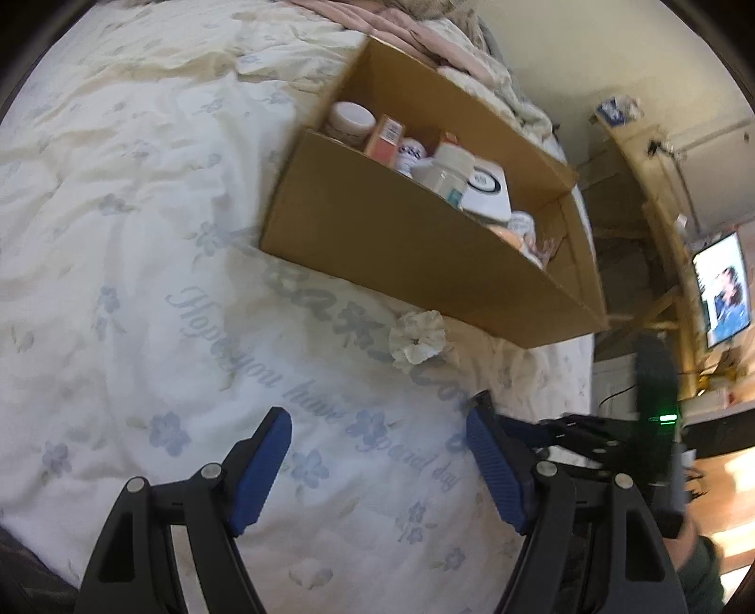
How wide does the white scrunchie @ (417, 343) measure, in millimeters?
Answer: 44 millimeters.
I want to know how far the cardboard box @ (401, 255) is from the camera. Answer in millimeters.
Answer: 164 millimeters.
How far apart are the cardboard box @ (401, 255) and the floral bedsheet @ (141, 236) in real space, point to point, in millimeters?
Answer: 170 millimeters.
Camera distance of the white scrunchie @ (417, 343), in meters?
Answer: 0.198 meters.
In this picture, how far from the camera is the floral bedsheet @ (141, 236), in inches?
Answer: 5.3 inches.
